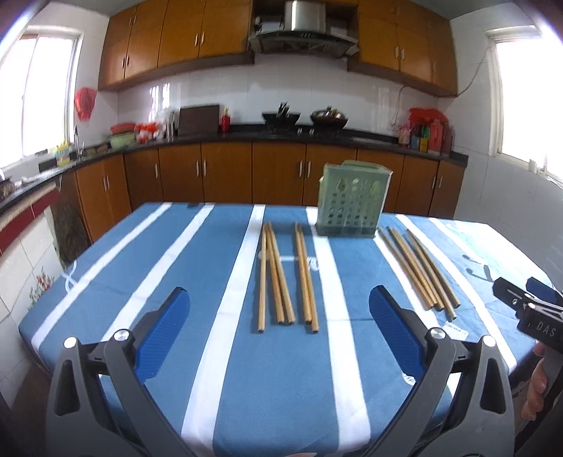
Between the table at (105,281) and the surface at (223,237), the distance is 231 mm.
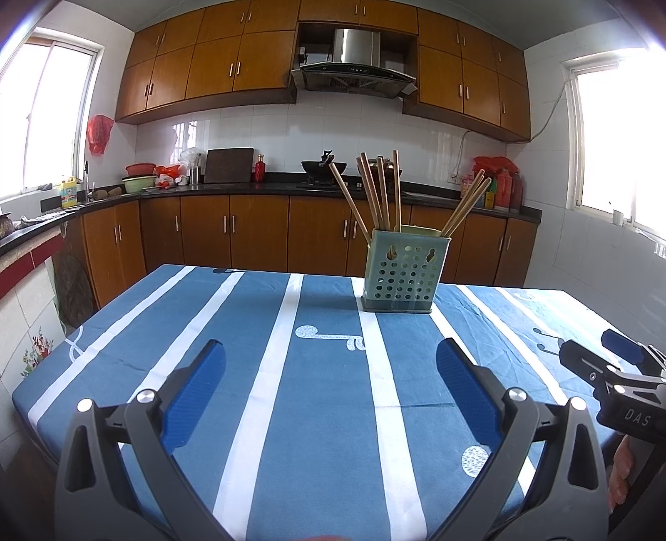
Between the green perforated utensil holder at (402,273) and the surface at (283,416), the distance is 283 mm.
